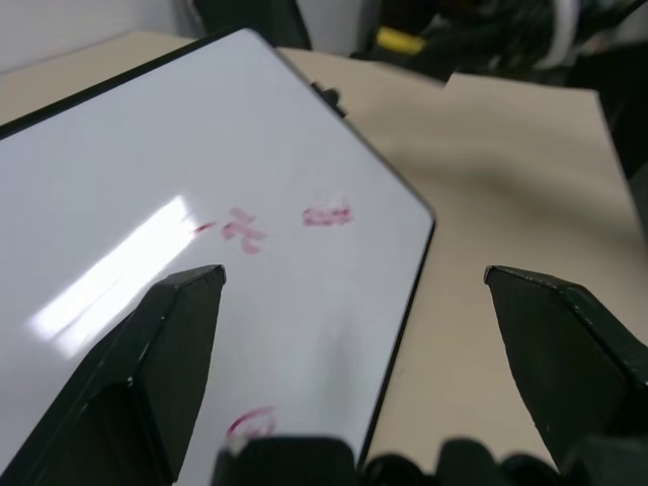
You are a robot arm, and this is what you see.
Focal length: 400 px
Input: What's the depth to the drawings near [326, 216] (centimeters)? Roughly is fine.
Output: 24 cm
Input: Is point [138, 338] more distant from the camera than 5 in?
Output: no
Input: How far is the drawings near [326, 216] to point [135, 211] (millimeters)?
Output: 108 mm
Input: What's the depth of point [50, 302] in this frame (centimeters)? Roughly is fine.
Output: 13 cm
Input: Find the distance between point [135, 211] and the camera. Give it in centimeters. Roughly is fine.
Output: 16 cm
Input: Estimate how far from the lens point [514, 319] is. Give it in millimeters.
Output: 91 mm
